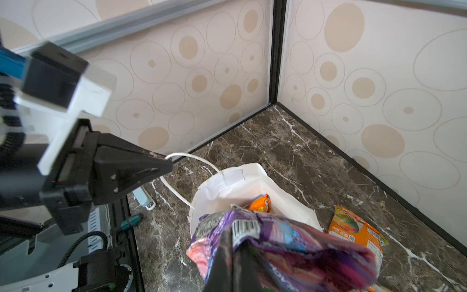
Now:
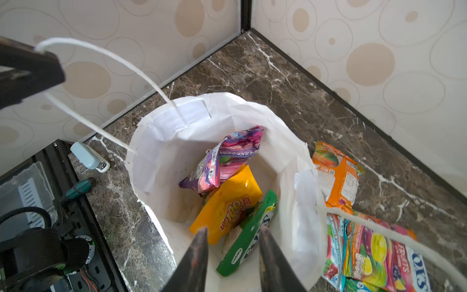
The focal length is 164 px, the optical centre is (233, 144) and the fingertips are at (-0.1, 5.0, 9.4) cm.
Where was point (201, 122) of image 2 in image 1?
[237, 183]
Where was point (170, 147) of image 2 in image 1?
[214, 203]
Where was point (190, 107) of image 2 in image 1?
[232, 173]
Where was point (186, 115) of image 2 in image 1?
[228, 179]
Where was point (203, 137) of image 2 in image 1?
[236, 194]
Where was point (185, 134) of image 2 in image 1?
[224, 193]
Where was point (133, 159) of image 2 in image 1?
[192, 213]
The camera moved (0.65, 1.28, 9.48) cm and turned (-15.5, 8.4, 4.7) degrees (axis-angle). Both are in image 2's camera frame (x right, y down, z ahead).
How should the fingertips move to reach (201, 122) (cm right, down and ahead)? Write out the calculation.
Same point in image 1: (237, 183)
Lens distortion: small, but non-square pixels can throw off triangulation
Depth by eye ≈ 23.3 cm
Right of the camera ≈ -4.5 cm
Down from the camera ≈ -2.9 cm
From the fingertips = (right, down, depth) − fingertips = (-4.5, -2.9, 23.3) − (-0.1, 5.0, 9.4) = (-4.4, -7.9, 13.9) cm
Between the fingers? no
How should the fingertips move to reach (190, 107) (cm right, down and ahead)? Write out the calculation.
Same point in image 1: (232, 173)
Lens distortion: small, but non-square pixels can throw off triangulation
Depth by eye ≈ 20.8 cm
Right of the camera ≈ -5.4 cm
Down from the camera ≈ -4.4 cm
From the fingertips = (right, down, depth) − fingertips = (-5.4, -4.4, 20.8) − (-0.1, 5.0, 9.4) = (-5.3, -9.4, 11.4) cm
Between the fingers? no
